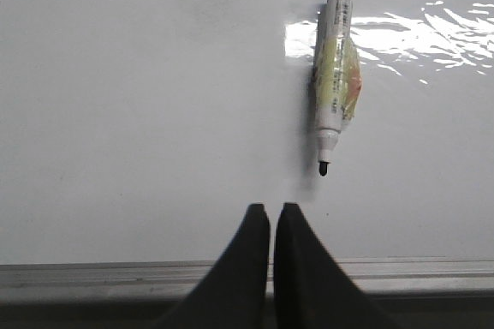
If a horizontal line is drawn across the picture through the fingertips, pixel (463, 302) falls below it.
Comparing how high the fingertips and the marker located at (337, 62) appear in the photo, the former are lower.
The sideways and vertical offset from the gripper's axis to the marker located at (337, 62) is 0.04 m right and 0.01 m up.
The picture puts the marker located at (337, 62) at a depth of 0.25 m.
